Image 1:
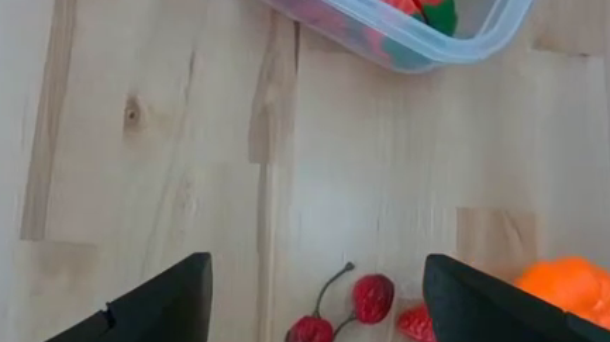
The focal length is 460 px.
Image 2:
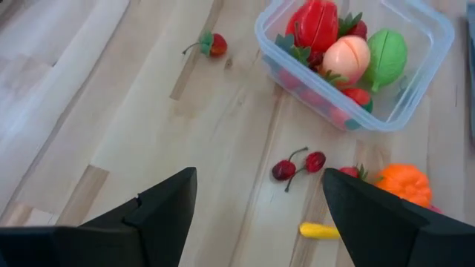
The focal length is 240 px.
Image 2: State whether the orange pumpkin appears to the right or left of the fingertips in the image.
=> right
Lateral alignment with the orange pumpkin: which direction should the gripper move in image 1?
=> right
